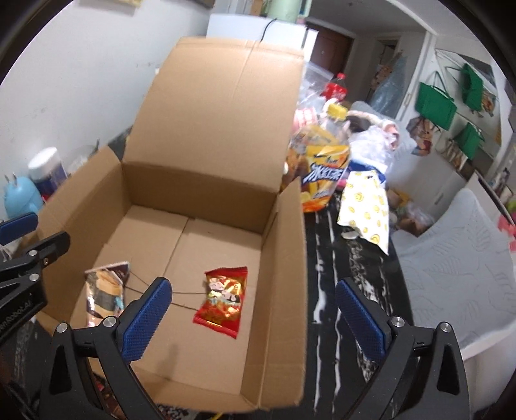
1. Exceeds 2 centimeters in width: the red candy packet @ (224, 300)?
Yes
2. how far is the dark patterned table @ (326, 290) from the yellow chip bag @ (326, 171) in real life
(Unit: centimetres) Roughly is fine. Reply in plain English.
Roughly 18 centimeters.
3. what is distance of the dark patterned table @ (326, 290) to the camera
(Unit: centimetres) Roughly is fine. Reply in plain English.
Estimated at 26 centimeters.
4. Camera-wise, the red candy packet @ (224, 300) or the yellow chip bag @ (326, 171), which is closer? Reply in plain English.
The red candy packet is closer.
